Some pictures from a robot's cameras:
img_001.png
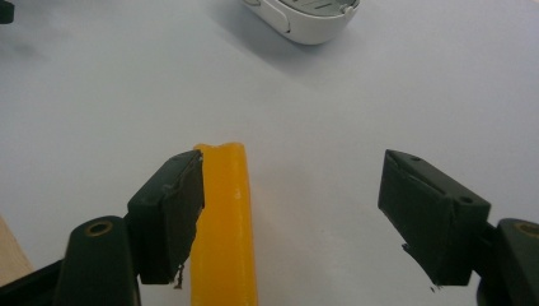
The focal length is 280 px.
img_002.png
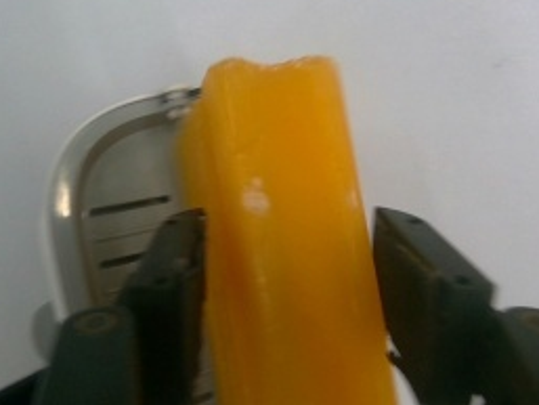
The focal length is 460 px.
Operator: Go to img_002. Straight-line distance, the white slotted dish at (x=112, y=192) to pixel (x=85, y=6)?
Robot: 0.090 m.
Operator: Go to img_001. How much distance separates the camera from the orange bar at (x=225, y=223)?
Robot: 0.134 m.
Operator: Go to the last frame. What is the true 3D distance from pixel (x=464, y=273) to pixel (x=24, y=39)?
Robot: 0.178 m.
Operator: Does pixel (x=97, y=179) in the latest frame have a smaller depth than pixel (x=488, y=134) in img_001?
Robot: Yes.
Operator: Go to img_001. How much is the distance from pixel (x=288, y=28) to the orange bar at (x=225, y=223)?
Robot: 0.174 m.
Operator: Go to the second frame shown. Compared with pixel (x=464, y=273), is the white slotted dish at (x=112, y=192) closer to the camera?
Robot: No.
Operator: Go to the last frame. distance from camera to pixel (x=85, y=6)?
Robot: 0.180 m.
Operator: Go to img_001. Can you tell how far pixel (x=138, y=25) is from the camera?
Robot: 0.279 m.
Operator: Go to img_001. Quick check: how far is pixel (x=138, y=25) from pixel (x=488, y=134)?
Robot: 0.341 m.
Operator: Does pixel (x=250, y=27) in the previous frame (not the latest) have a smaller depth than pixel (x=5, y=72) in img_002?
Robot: No.
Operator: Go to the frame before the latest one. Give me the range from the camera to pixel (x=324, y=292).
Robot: 0.181 m.
